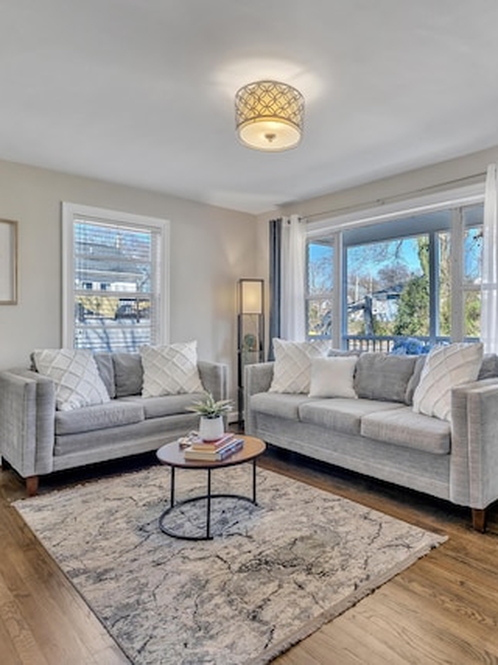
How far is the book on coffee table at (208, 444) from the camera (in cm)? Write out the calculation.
Endpoints: (188, 448), (233, 437)
True span ~ 25.4 cm
Span in the image = sqrt((233 - 188)**2 + (448 - 437)**2) = 46 px
Focal length ~ 460 px
Depth = focal length * true span / span in the image = 460 * 25.4 / 46 = 254.0 cm
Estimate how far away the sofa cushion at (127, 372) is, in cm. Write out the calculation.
Endpoints: (126, 352), (129, 396)
True span ~ 38.0 cm
Span in the image = sqrt((129 - 126)**2 + (396 - 352)**2) = 44 px
Depth = focal length * true span / span in the image = 460 * 38.0 / 44 = 397.3 cm
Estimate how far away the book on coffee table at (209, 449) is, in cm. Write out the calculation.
Endpoints: (183, 456), (243, 445)
True span ~ 32.3 cm
Span in the image = sqrt((243 - 183)**2 + (456 - 445)**2) = 61 px
Depth = focal length * true span / span in the image = 460 * 32.3 / 61 = 243.6 cm
